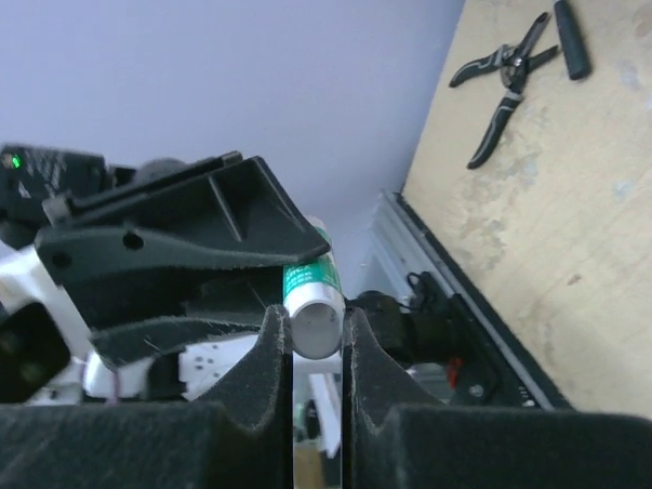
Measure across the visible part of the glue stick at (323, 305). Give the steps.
Real size ≈ 1.6 cm
Endpoints: (289, 313), (343, 301)
Size in the image = sqrt((343 - 289)^2 + (313 - 301)^2) = 55 px
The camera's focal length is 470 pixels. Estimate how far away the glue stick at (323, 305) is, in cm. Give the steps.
Distance from the camera = focal length * real size / size in the image = 470 * 1.6 / 55 = 13.7 cm
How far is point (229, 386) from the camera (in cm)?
8.1
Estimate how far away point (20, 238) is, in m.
0.267
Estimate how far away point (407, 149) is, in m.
0.747
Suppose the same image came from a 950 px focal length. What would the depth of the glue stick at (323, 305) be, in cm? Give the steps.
Distance from the camera = focal length * real size / size in the image = 950 * 1.6 / 55 = 27.6 cm
